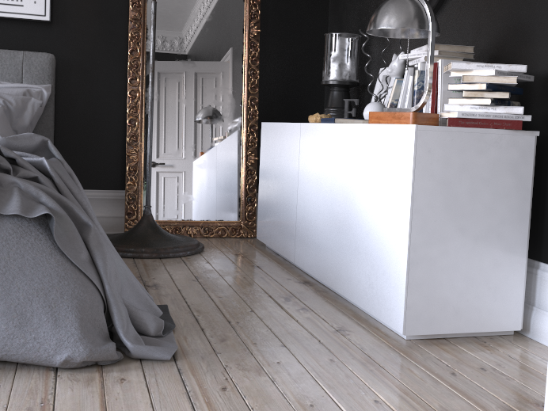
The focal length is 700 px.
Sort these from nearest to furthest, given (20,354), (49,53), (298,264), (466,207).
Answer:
(20,354) < (466,207) < (298,264) < (49,53)

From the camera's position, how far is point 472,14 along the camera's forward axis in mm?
3532

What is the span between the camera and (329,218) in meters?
3.63

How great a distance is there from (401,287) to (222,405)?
3.24 ft

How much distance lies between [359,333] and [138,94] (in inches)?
114

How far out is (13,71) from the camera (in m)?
4.87

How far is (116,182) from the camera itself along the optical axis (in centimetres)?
531

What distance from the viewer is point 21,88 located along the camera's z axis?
15.9 feet

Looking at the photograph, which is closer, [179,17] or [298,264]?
[298,264]

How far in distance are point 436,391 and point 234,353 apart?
0.76 metres

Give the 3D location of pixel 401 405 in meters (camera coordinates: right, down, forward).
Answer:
(0.40, 0.62, 2.20)

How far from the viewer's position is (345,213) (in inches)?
134

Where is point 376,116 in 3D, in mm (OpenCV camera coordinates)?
(457, -399, 3109)

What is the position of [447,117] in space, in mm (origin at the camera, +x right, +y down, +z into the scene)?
(731, -372, 2939)

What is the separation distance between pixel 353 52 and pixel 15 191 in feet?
9.09

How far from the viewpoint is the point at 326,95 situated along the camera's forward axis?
5.62m

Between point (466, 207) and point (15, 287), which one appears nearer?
point (15, 287)

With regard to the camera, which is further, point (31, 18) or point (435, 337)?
point (31, 18)

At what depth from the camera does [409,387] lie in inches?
92.6

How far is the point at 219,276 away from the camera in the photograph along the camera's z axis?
13.0 feet

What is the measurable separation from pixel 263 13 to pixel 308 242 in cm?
229

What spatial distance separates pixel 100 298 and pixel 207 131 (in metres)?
2.89

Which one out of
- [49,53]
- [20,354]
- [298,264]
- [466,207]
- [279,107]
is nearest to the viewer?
[20,354]
